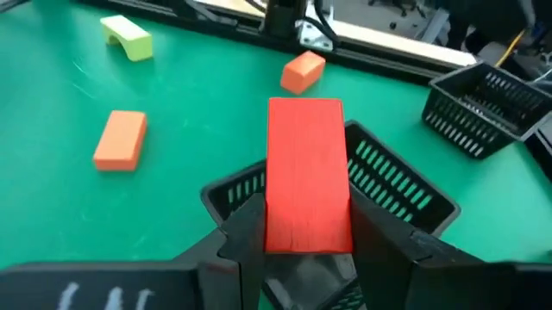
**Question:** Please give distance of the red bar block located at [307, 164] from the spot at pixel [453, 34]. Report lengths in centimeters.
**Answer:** 299.9 cm

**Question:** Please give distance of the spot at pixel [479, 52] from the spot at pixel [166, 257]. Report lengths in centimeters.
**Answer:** 320.2 cm

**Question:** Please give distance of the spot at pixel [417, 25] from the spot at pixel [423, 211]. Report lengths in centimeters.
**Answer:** 356.5 cm

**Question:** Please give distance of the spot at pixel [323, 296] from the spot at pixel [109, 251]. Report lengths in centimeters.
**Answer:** 15.0 cm

